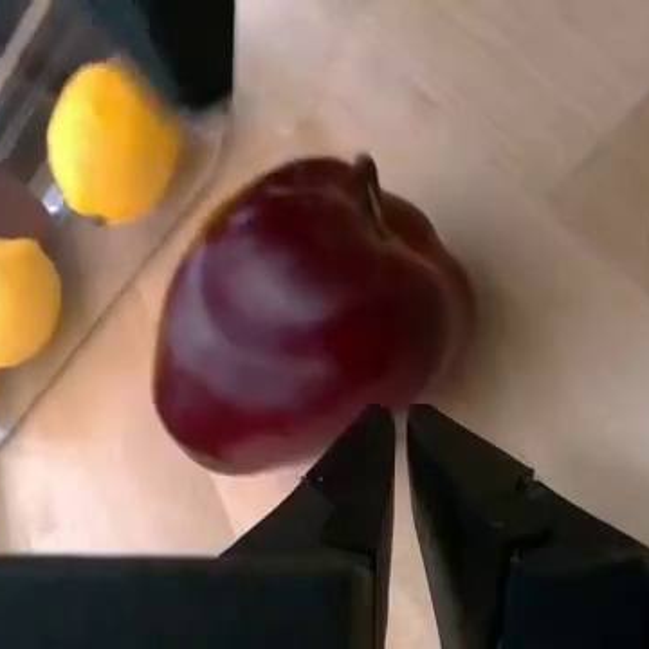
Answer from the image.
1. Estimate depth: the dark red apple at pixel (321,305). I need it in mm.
115
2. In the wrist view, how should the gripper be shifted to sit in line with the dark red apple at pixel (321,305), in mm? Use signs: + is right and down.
[-17, -21]
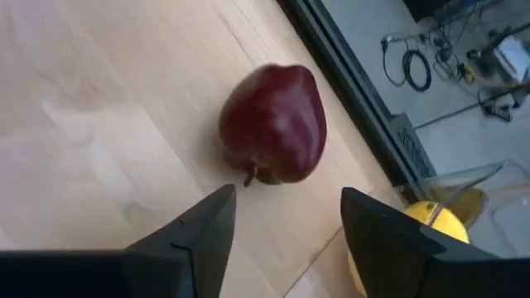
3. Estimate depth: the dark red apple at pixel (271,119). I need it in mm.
141
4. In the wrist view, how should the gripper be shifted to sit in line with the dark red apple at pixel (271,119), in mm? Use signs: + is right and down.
[-9, -21]
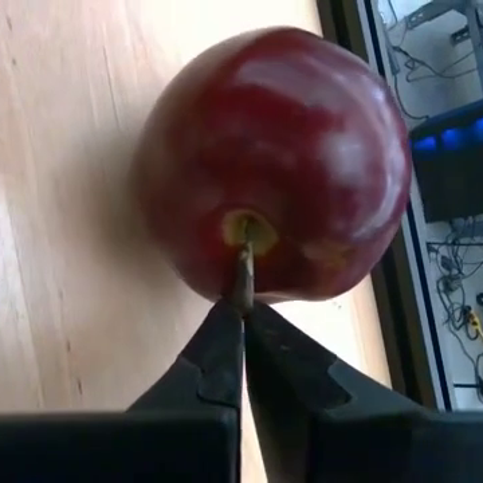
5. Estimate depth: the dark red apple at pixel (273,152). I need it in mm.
92
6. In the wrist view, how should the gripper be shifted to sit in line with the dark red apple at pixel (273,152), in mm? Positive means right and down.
[4, -41]
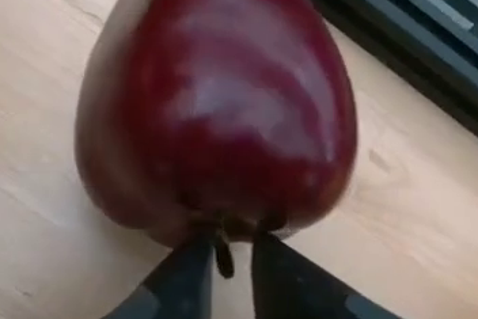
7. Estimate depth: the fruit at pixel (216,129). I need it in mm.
88
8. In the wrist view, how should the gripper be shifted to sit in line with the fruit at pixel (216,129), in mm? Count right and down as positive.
[-6, -33]
